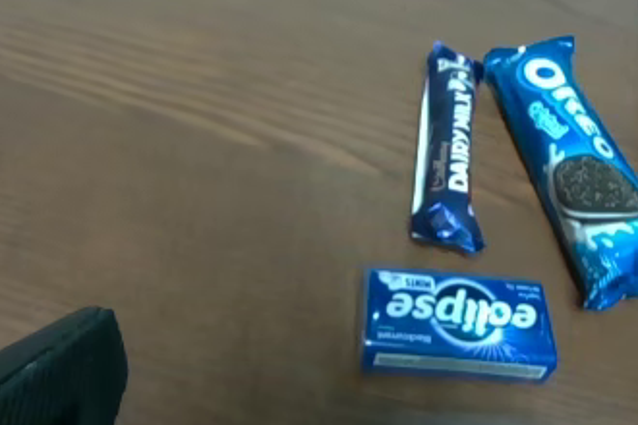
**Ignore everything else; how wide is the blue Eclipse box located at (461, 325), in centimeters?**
3.9

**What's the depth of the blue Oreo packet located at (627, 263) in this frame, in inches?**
10.6

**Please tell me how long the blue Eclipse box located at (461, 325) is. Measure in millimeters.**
74

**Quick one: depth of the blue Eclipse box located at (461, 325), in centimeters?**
24.6

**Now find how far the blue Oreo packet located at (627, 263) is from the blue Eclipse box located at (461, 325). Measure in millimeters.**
80

